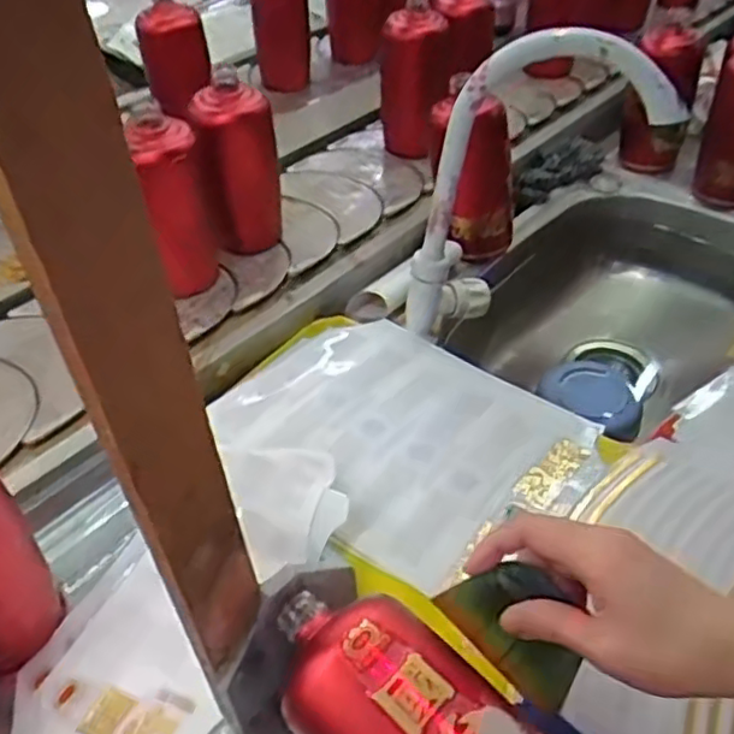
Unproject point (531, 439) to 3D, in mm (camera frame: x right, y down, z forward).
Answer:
(141, 63, 633)

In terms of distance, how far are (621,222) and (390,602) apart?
80.3cm

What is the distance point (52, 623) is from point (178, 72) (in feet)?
2.362

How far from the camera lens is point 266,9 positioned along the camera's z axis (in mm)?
1082

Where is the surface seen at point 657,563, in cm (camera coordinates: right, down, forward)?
(15.4, 10.4, 38.9)

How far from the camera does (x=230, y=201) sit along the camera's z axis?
30.95 inches

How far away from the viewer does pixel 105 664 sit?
1.639 feet

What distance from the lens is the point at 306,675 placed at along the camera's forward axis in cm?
36.7

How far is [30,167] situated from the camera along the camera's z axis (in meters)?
0.207

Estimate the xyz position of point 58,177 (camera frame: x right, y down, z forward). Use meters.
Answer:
(-0.090, -0.055, 0.215)

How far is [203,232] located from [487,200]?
30.2 cm

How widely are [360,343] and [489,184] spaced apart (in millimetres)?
230

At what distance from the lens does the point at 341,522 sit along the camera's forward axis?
553mm

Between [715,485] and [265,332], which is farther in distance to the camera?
[265,332]

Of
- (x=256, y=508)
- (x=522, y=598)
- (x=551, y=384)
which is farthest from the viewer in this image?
(x=551, y=384)

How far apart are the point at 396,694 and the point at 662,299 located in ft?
2.370

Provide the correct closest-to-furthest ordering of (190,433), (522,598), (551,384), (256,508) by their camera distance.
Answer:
(190,433), (522,598), (256,508), (551,384)

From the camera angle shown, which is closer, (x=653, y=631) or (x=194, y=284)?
(x=653, y=631)

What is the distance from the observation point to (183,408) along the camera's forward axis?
0.971 ft

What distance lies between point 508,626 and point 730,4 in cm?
175.9

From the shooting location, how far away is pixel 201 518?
0.330 meters

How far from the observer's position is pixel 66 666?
1.638 ft

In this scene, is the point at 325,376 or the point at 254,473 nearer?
the point at 254,473
